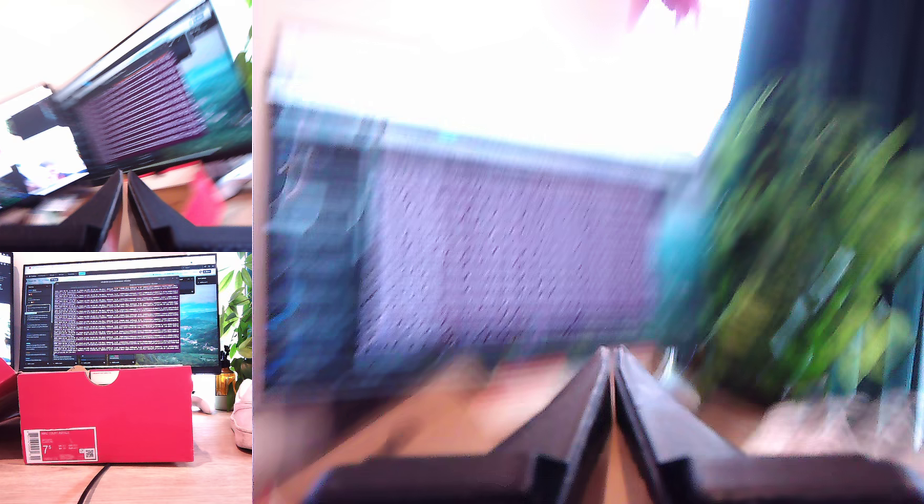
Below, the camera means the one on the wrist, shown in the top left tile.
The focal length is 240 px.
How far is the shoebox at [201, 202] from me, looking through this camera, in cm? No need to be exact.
Maybe 45 cm.
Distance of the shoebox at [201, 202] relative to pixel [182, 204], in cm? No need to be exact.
Around 10 cm, point to point.
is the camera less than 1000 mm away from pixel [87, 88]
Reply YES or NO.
YES
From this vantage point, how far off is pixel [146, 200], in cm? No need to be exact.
Estimated at 9 cm.
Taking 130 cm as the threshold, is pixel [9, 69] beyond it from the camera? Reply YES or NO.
NO
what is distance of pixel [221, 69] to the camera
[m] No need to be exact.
It's roughly 0.44 m from the lens.
